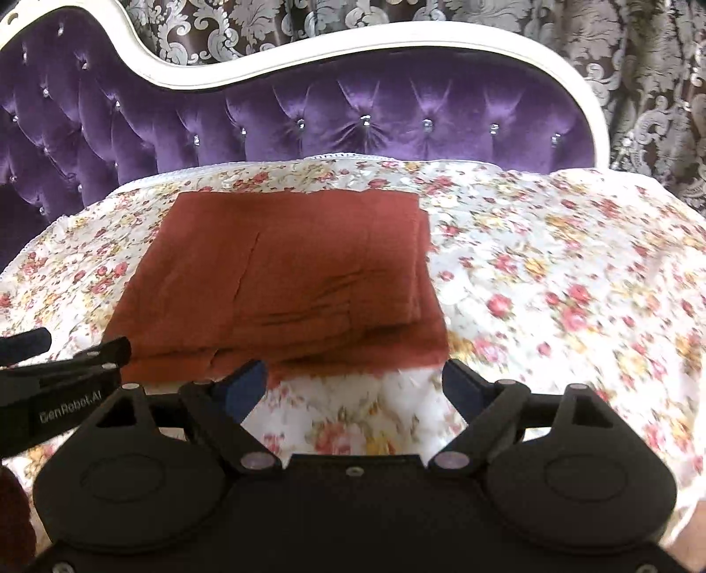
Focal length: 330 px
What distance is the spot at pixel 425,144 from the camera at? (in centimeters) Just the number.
43.9

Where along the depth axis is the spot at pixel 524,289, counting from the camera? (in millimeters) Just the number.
272

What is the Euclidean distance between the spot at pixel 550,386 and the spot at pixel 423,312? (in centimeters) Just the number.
11.6

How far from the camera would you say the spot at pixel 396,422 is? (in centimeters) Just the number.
20.6

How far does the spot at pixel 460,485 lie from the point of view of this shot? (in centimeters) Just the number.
4.9

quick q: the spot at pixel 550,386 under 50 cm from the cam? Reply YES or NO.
YES

